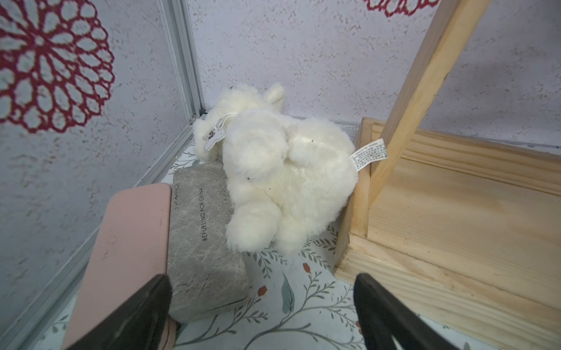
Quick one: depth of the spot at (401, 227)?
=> roughly 229 millimetres
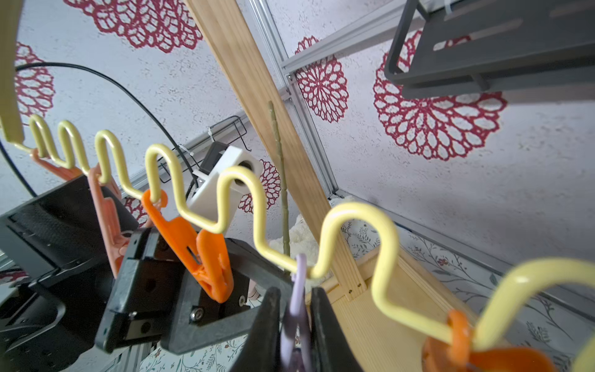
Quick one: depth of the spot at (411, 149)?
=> roughly 429 millimetres
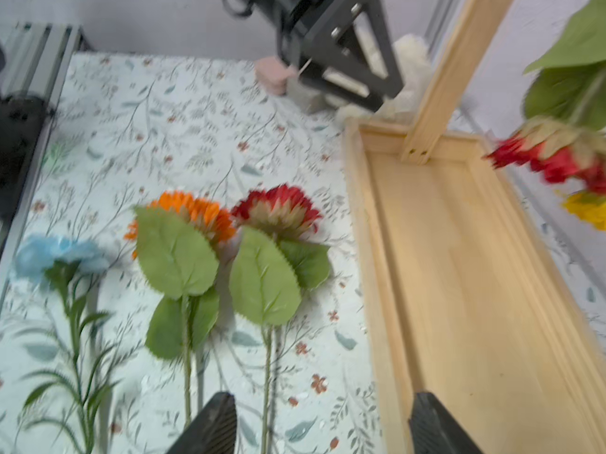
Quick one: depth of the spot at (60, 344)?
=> roughly 301 millimetres
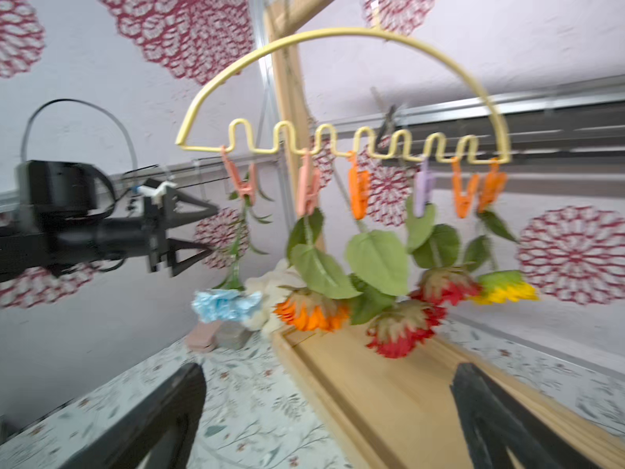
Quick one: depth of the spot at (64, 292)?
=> roughly 578 millimetres
